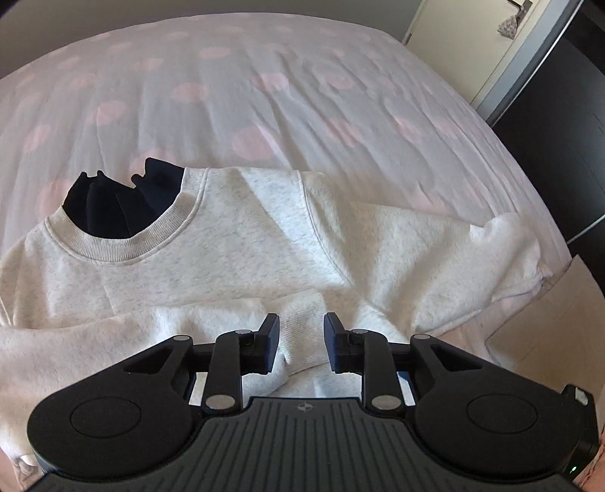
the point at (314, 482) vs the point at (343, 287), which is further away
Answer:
The point at (343, 287).
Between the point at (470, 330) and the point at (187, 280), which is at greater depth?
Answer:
The point at (470, 330).
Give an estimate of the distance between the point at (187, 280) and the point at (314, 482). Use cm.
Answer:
22.9 centimetres.
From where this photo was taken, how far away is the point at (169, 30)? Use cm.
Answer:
48.0 centimetres.
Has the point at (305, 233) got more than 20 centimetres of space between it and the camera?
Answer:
Yes.
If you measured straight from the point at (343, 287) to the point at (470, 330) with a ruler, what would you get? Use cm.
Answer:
18.2 centimetres.
